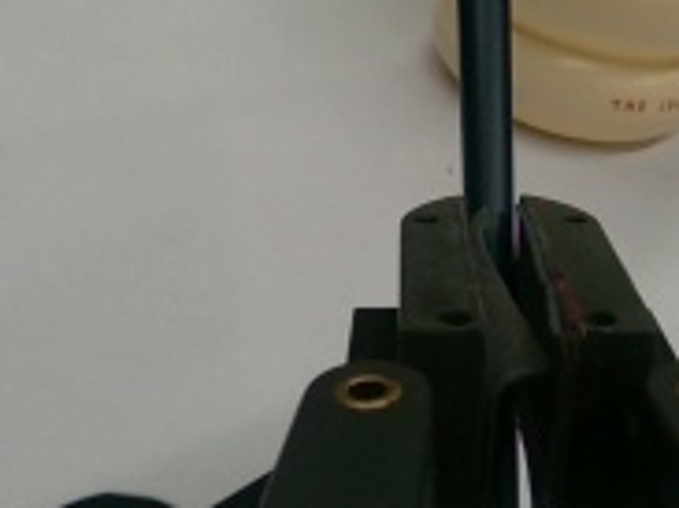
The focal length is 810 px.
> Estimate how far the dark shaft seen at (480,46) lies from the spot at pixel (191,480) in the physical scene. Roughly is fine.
103 mm
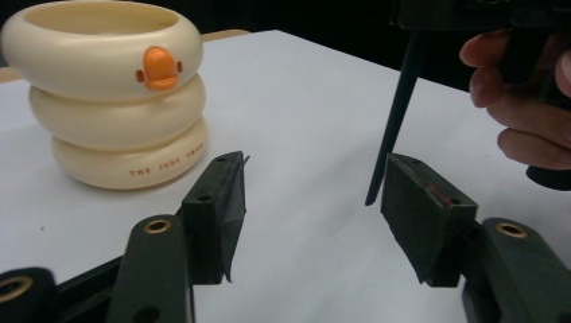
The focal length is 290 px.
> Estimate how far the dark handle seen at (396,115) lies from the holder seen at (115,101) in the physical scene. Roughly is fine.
144 mm
